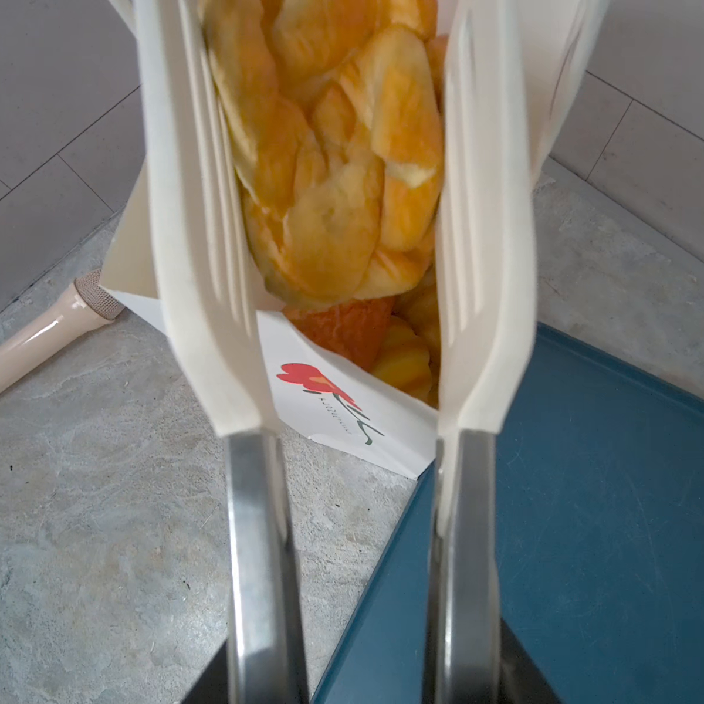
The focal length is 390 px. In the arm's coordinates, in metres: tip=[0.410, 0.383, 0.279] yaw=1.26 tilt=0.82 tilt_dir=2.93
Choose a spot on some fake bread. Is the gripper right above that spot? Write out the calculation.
Fake bread: pixel (325, 182)
Spot straight below the gripper: (387, 554)
Error right in the picture ≈ -0.003 m
Error up in the picture ≈ 0.086 m
Picture right, in the arm's axes = (cos(yaw), sin(yaw)) = (cos(1.26), sin(1.26)) = (0.306, 0.952)
Picture up, in the arm's axes = (-sin(yaw), cos(yaw)) = (-0.952, 0.306)
Move = error right * picture right + error up * picture up = -0.003 * (0.306, 0.952) + 0.086 * (-0.952, 0.306) = (-0.083, 0.023) m
Target = tip + move = (0.410, 0.383) + (-0.083, 0.023) = (0.327, 0.406) m
Length of the move = sqrt((-0.083)^2 + 0.023^2) = 0.086 m
Lined up (within 0.02 m)? 0.086 >= 0.02, so no
